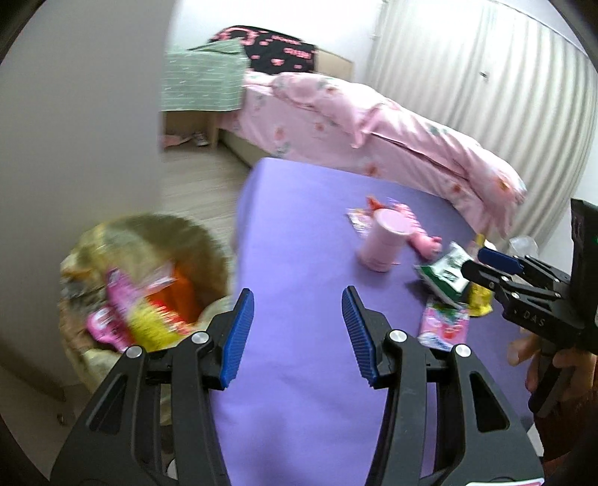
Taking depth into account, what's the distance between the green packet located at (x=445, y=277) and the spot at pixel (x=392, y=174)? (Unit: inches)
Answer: 21.5 in
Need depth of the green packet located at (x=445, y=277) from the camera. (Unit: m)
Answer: 0.255 m
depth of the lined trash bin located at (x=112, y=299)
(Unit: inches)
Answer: 7.1 in
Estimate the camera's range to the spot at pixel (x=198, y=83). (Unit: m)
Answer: 1.208 m
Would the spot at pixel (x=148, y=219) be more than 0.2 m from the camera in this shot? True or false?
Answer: true
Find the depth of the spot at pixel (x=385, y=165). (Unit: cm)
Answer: 72.5 cm
